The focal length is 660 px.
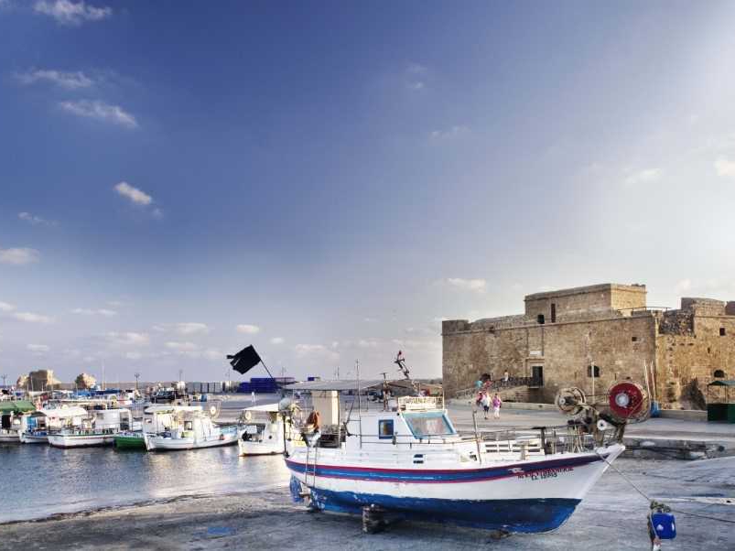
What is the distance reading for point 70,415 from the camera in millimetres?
43541

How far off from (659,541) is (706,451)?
1147cm

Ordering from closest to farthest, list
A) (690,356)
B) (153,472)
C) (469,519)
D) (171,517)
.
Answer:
(469,519), (171,517), (153,472), (690,356)

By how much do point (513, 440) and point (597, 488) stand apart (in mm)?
4821

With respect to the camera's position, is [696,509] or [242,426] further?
[242,426]

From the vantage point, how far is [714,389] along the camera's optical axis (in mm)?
34125

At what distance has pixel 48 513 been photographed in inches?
719

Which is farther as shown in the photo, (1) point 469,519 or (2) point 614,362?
(2) point 614,362

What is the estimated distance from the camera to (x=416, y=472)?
12.4m

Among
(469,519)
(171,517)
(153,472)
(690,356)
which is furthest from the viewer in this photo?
(690,356)

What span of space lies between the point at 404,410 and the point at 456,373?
3265 cm

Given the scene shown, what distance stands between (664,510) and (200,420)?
30.6 meters

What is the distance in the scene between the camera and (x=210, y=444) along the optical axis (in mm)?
36371

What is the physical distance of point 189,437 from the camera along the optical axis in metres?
35.9

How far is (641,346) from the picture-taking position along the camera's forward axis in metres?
33.9

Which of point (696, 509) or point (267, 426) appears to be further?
point (267, 426)

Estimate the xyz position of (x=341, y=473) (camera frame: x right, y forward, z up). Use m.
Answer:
(-0.54, 13.92, -4.16)

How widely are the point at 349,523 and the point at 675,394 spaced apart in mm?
24916

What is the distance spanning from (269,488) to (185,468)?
10311mm

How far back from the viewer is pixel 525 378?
3978 cm

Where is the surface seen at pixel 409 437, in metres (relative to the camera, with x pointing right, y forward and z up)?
(0.82, 12.92, -3.15)

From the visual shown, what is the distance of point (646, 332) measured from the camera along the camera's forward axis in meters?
33.6

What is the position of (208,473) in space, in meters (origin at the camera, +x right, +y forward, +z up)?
(-6.52, 27.19, -8.12)
